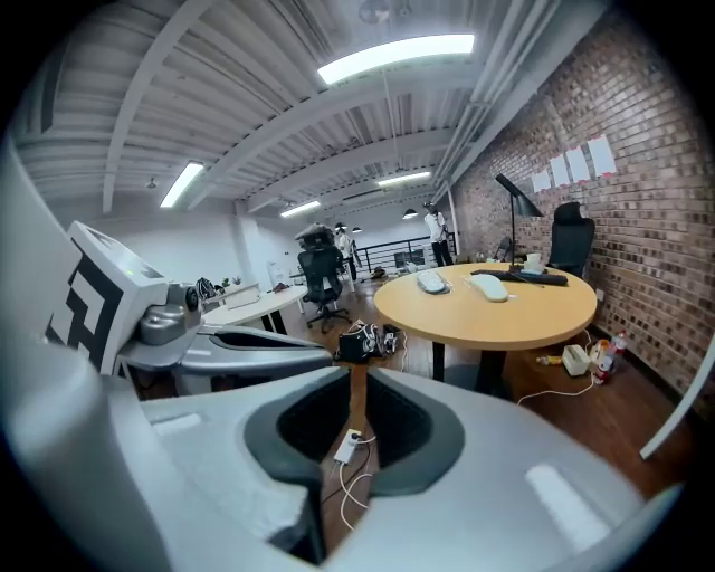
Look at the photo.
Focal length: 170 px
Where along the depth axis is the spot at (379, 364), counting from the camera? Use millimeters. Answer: That's 1414 mm.
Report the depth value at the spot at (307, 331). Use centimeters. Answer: Its depth is about 239.6 cm.
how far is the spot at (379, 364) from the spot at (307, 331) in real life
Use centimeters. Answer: Somewhere around 135.9 cm.
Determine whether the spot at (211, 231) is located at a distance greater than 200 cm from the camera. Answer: Yes
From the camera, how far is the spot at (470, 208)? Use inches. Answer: It's roughly 135.2 in from the lens.
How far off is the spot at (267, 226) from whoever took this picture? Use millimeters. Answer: Roughly 4703 mm.
